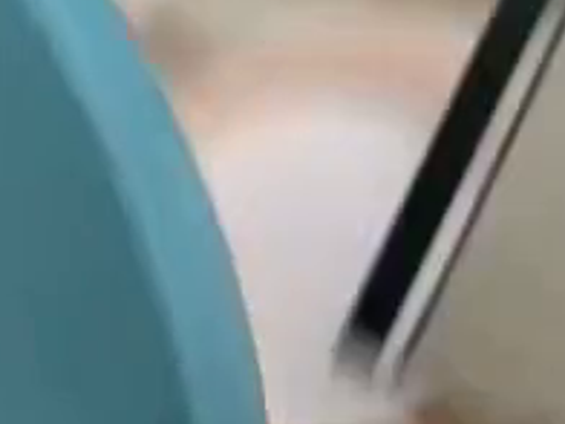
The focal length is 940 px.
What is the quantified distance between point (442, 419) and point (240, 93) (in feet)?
0.589

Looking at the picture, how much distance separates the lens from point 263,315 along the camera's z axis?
1.379 feet

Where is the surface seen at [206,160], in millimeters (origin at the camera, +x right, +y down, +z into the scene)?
(-38, -24, 456)

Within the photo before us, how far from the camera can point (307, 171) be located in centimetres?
43.8

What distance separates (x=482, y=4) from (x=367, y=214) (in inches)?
4.11

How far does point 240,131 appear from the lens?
45.6 centimetres

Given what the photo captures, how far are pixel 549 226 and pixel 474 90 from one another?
4.2 cm

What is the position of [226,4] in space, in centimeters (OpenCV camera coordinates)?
(-3.0, -10.3, 48.9)

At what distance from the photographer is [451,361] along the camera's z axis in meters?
0.237

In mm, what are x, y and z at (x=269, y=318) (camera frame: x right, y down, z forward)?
(-7, 48, 419)

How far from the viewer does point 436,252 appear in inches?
8.44

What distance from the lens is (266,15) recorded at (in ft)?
1.567

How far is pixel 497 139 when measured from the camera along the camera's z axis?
22.1cm

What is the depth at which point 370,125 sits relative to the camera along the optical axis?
434mm

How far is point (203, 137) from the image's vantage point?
45.6 centimetres
